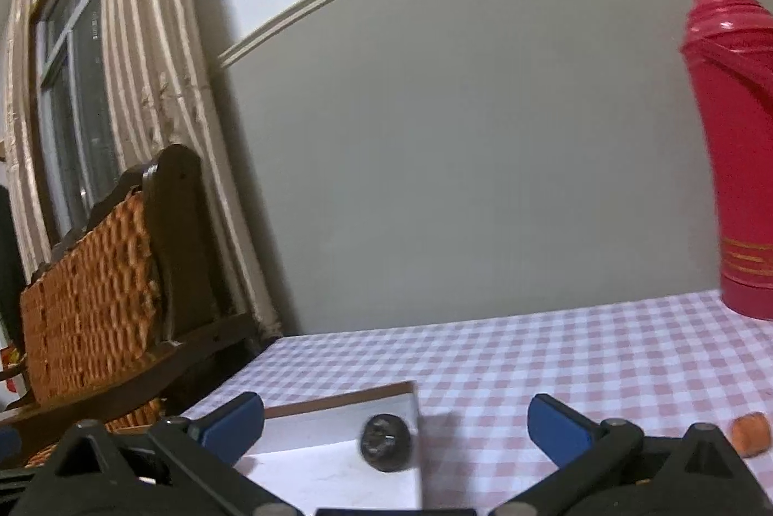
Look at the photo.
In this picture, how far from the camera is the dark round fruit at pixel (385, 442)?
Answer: 273mm from the camera.
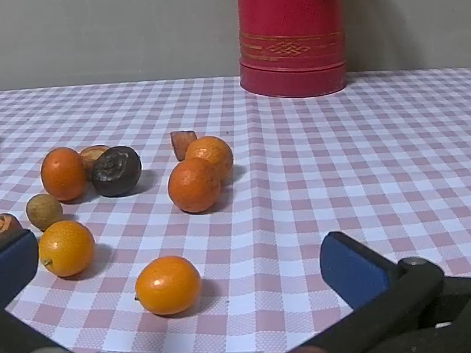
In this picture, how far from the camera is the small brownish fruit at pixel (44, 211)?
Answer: 282mm from the camera.
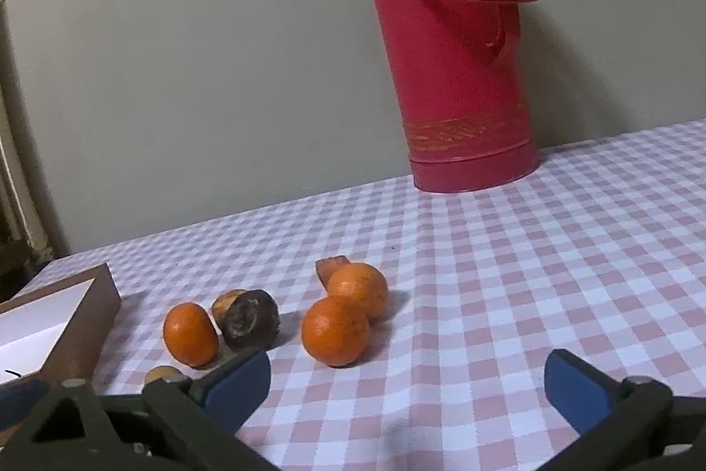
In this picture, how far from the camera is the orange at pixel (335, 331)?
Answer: 235mm from the camera.
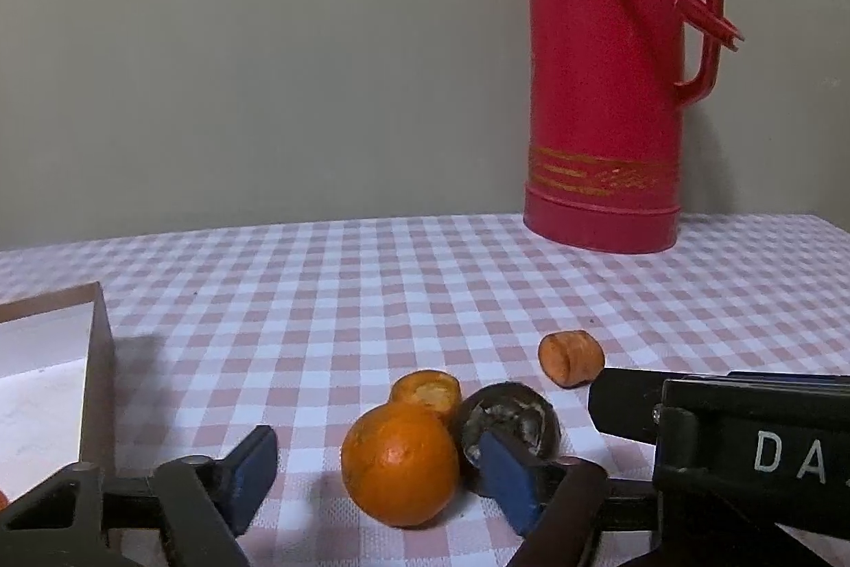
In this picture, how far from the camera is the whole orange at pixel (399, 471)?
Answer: 147mm from the camera.
